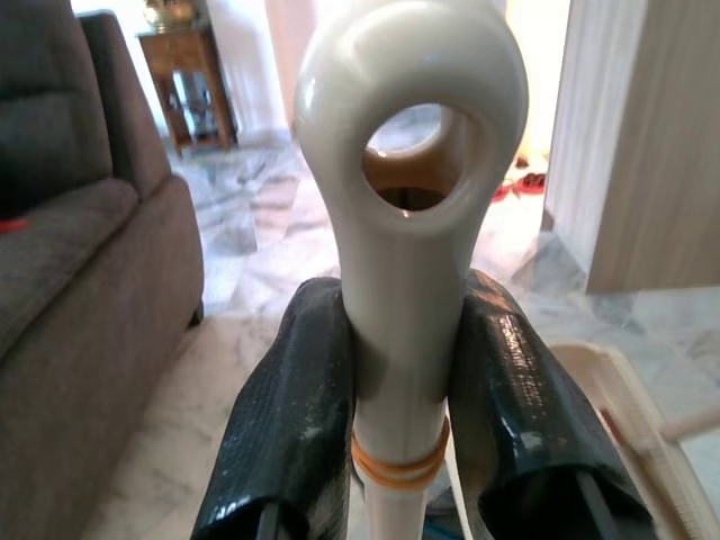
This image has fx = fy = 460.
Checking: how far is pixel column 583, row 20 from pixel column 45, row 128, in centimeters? That's roughly 126.6 cm.
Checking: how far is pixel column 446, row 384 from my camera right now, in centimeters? About 8.9 cm.
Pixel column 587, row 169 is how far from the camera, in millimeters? About 1216 mm from the camera.
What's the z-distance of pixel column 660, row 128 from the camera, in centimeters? Estimated at 98.7 cm.
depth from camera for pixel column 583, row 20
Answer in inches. It's 46.5 in away.
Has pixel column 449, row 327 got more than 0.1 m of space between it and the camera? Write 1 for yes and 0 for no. 0
